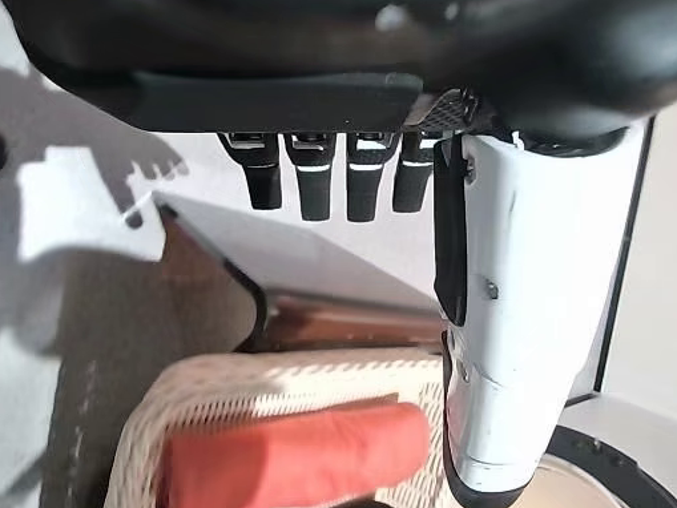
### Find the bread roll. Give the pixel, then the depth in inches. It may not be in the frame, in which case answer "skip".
skip

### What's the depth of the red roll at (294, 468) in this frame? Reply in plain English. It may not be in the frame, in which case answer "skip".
The distance between the camera and the red roll at (294, 468) comes out to 11.4 inches.

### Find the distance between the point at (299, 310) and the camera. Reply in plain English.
The point at (299, 310) appears at a camera distance of 12.4 inches.

